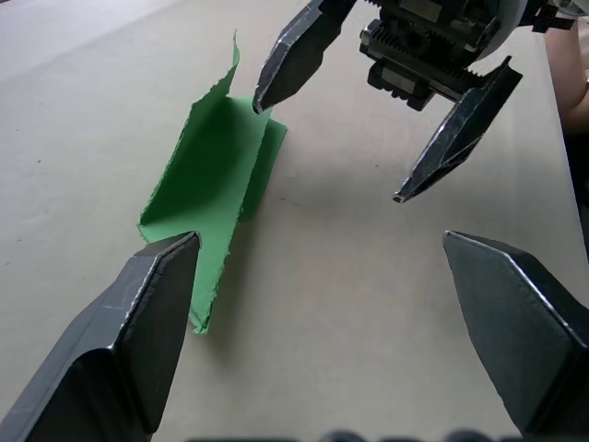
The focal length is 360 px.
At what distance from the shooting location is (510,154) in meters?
0.281

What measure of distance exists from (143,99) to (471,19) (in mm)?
170

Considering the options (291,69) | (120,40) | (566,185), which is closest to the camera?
(291,69)

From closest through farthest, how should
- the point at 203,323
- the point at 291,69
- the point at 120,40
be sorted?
the point at 203,323
the point at 291,69
the point at 120,40

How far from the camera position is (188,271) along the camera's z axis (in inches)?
3.56

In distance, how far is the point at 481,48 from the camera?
0.475ft

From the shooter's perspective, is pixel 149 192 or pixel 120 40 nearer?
pixel 149 192

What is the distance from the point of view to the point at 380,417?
0.139 metres

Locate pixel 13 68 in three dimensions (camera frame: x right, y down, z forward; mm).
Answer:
(-149, -81, 190)

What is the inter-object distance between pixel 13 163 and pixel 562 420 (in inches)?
8.03

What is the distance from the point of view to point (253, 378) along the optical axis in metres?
0.134

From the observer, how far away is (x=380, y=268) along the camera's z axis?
0.184 m

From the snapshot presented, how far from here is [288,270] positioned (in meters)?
0.167

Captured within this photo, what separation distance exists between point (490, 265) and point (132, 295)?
7.4 centimetres

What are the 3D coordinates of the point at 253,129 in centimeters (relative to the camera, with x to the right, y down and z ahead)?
(-2.4, -5.3, 21.1)

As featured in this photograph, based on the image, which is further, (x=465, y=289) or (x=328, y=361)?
(x=328, y=361)

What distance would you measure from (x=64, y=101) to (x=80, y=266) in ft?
0.330

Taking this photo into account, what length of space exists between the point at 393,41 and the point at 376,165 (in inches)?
3.12

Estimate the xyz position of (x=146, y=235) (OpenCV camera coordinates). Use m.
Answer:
(-0.064, 0.006, 0.156)

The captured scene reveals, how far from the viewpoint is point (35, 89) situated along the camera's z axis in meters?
0.186

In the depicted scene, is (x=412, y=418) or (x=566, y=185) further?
(x=566, y=185)

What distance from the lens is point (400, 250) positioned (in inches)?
7.67

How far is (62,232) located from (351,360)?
5.10 inches
